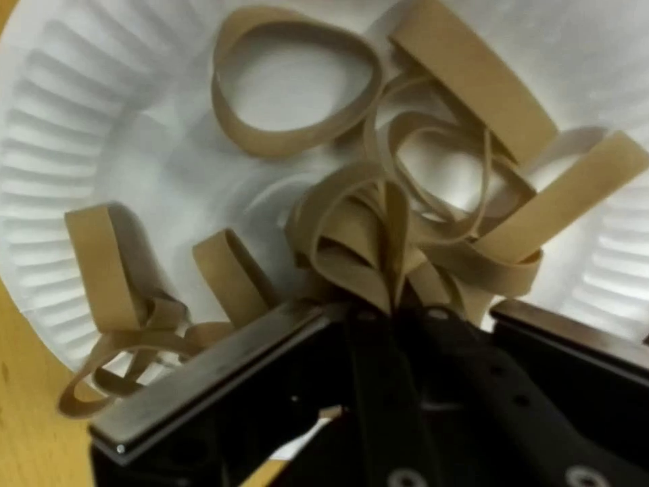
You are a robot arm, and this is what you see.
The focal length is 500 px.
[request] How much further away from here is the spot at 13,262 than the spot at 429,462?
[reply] about 8.6 cm
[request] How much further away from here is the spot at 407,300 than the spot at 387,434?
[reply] about 6.6 cm
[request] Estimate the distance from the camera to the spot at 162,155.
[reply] about 15.1 cm
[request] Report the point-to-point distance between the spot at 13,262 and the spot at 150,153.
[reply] about 6.1 cm
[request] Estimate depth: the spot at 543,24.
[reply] about 13.5 cm
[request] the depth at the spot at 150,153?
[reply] about 15.1 cm
